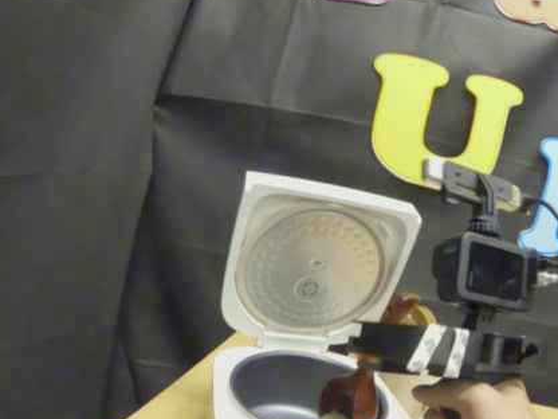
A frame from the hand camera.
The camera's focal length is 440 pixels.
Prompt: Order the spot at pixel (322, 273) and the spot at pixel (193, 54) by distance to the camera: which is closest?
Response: The spot at pixel (322, 273) is closest.

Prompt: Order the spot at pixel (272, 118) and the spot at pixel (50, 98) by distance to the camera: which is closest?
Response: The spot at pixel (50, 98) is closest.

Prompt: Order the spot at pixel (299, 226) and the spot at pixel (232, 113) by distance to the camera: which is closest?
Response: The spot at pixel (299, 226) is closest.

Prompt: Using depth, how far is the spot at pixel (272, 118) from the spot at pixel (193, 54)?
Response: The distance is about 16.0 cm.

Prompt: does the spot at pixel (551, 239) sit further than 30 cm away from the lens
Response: Yep.

